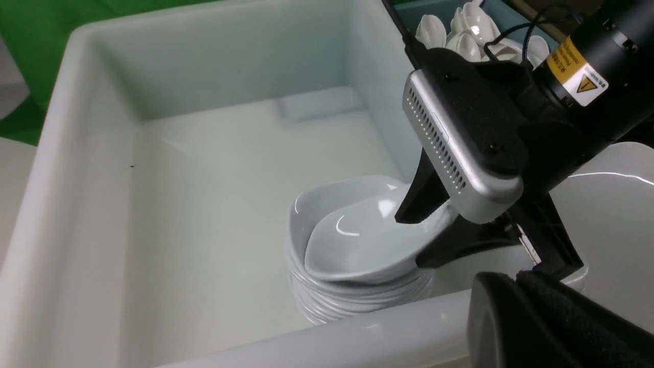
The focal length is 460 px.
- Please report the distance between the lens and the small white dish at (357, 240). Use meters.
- 0.402 meters
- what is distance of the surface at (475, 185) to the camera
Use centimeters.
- 21.3 centimeters
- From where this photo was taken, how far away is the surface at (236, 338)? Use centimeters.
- 44.2 centimeters
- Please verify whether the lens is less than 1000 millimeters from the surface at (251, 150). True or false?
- True
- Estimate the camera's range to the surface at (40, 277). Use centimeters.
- 34.9 centimeters
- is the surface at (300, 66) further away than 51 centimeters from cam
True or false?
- True
